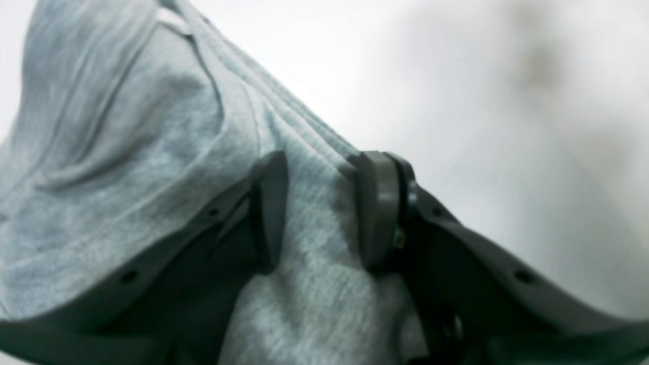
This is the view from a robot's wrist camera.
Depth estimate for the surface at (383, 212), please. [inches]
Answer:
3.3
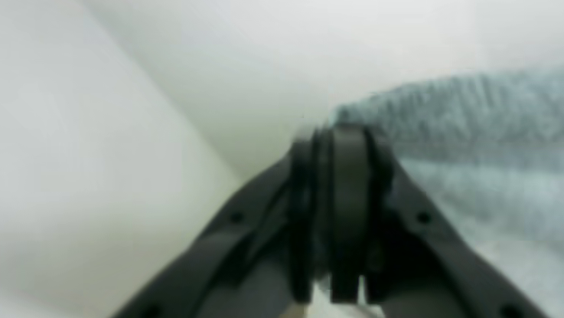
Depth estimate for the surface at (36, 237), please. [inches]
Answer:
16.3
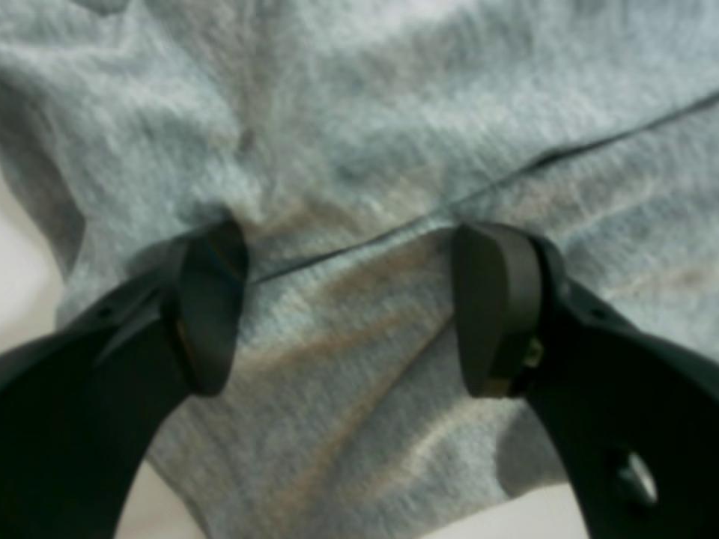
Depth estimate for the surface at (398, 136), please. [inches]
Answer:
3.9
